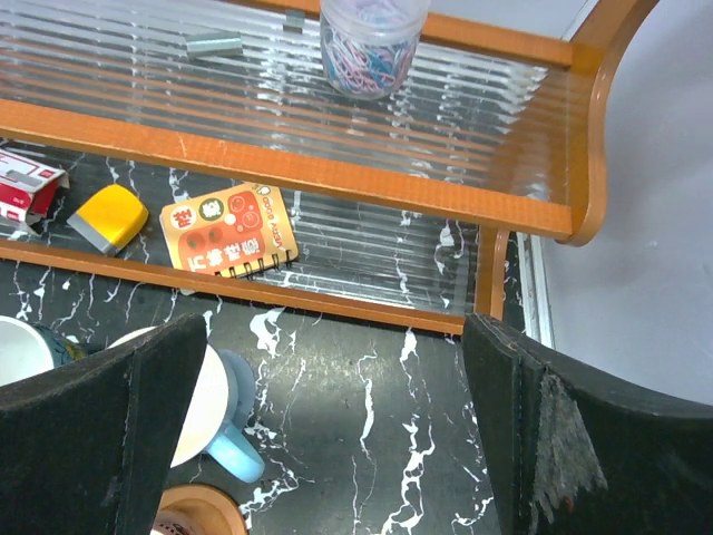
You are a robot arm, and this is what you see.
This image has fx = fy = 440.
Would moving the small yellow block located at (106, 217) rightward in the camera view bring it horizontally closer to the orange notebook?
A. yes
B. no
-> A. yes
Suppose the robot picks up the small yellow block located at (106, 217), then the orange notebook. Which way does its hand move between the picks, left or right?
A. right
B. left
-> A. right
